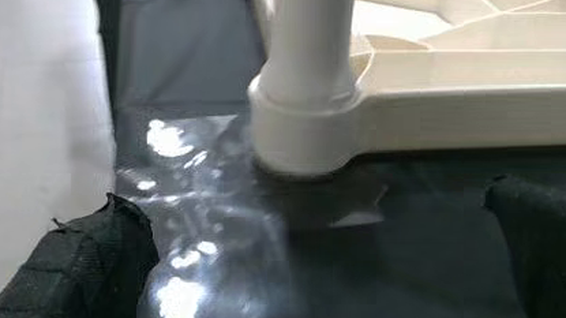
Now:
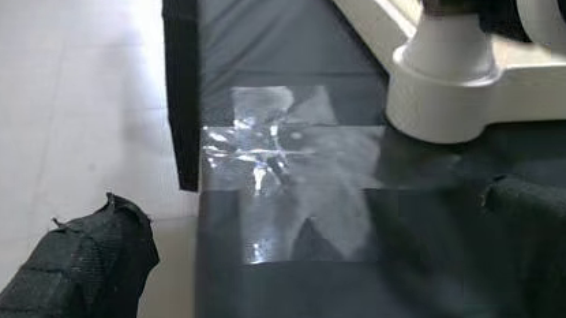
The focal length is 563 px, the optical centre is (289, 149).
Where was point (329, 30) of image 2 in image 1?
[253, 50]
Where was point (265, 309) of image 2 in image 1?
out of view
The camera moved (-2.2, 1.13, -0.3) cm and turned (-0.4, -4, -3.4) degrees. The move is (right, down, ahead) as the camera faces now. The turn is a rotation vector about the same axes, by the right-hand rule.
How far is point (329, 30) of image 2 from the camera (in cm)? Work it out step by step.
Match in image 1: (253, 50)
Lens distortion: small
Without the rotation = (253, 50) rotated by (0.4, 4, 3.4) degrees = (298, 45)
Disparity in x = 298 − 329 = -31 px
Pixels from centre = 298 − 289 = 9 px
Depth = (focal length × move right − pixels from centre × move ahead) ÷ disparity = (563 × (-2.2) − 9 × (-0.3)) ÷ (-31) = (-1238.6 − (-2.7)) ÷ (-31) = -1235.9 ÷ (-31) = 39.9 cm
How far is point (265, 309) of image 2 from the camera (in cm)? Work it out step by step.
Match in image 1: out of view, so can't triangulate
Estimated depth ≈ 18.8 cm
